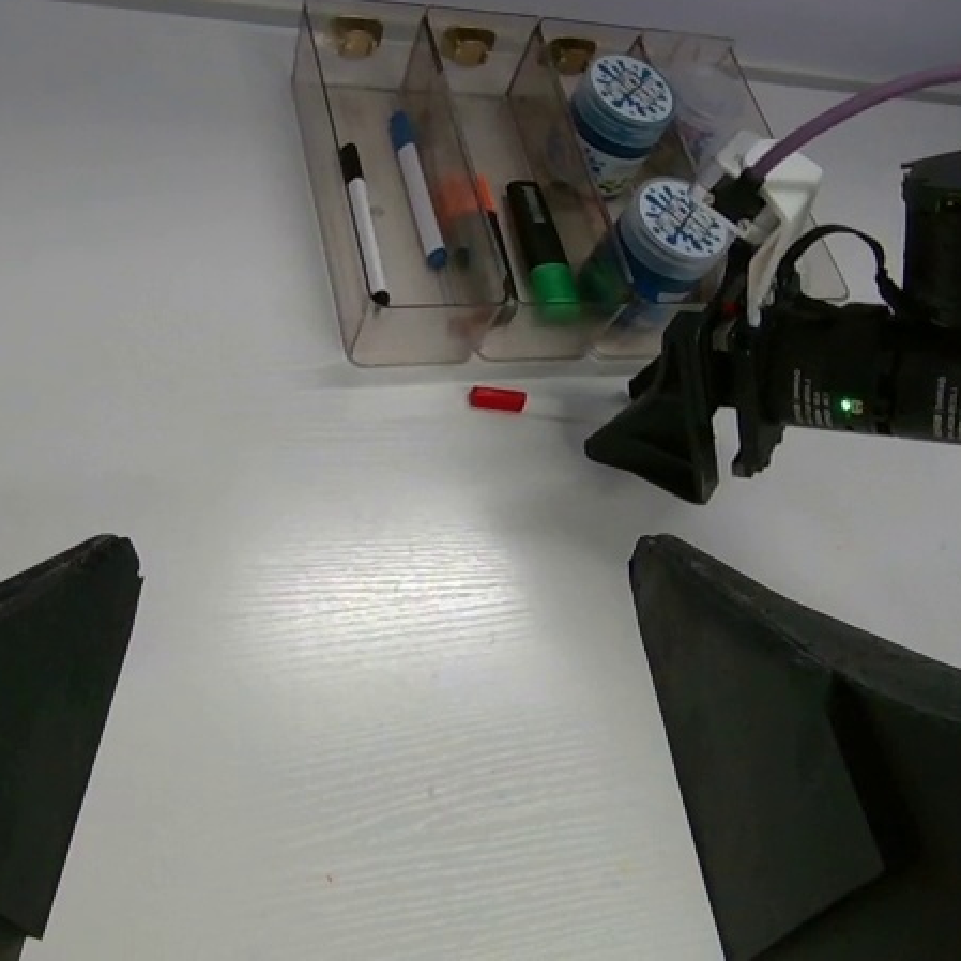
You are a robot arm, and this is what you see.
Operator: Tell me whether the green highlighter sits left of the fingers.
(A) Yes (B) No
Robot: (B) No
Operator: How much more forward travel do the fingers need to be level with the green highlighter?
(A) 0.36 m (B) 0.78 m (C) 0.53 m (D) 0.24 m
Robot: (A) 0.36 m
